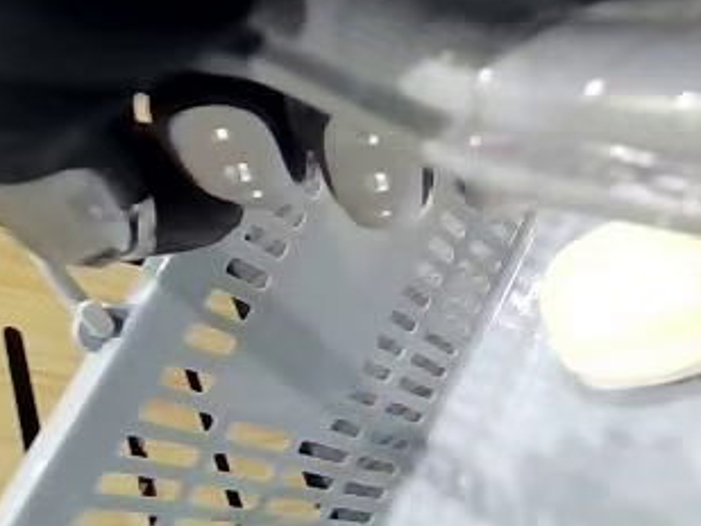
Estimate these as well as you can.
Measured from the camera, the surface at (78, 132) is 77 millimetres away.
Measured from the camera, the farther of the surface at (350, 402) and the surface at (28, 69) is the surface at (350, 402).
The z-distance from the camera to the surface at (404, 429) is 326 millimetres.
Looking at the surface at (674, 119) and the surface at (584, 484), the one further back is the surface at (584, 484).
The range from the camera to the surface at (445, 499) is 324 millimetres.
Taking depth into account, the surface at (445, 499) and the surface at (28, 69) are 301 millimetres apart.
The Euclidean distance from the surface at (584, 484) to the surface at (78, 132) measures 275 millimetres.
